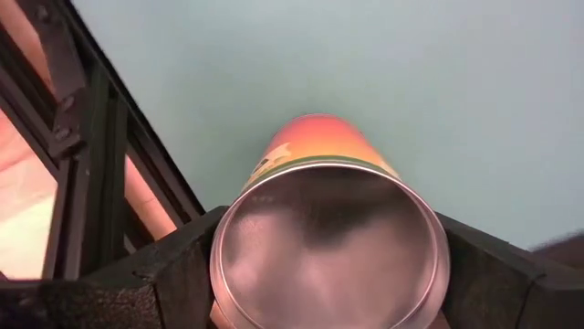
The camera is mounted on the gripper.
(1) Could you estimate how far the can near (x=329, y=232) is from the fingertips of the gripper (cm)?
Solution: 1.5 cm
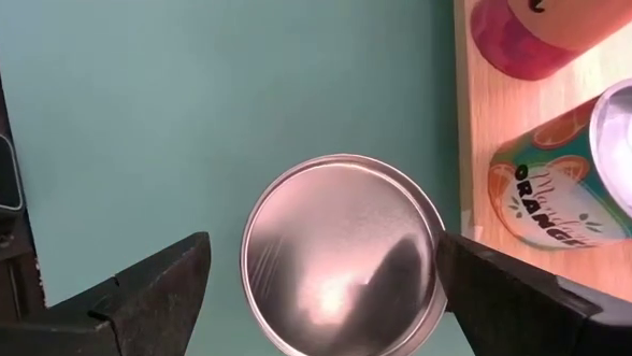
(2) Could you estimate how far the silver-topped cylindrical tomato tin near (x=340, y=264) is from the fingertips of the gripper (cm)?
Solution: 0.9 cm
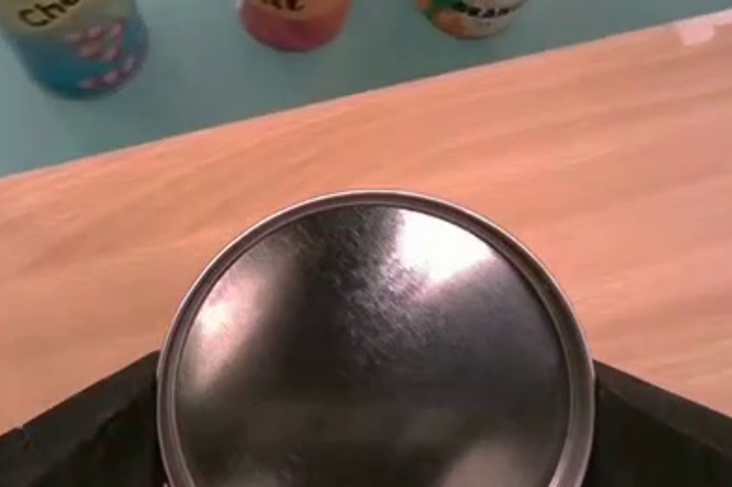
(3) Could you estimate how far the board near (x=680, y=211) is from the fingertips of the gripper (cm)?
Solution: 23.1 cm
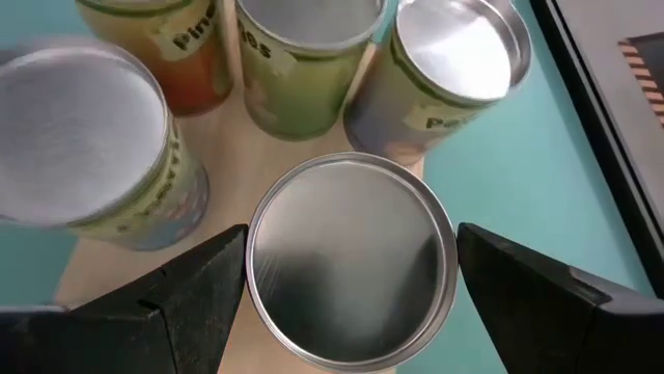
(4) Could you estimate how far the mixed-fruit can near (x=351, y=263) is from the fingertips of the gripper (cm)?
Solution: 0.8 cm
